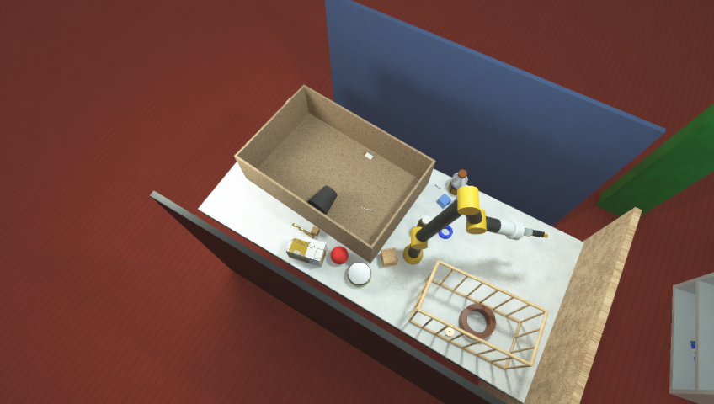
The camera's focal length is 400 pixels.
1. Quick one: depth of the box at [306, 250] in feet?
4.6 ft
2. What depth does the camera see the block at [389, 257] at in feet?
4.6 ft
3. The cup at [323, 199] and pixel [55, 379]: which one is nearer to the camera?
the cup at [323, 199]
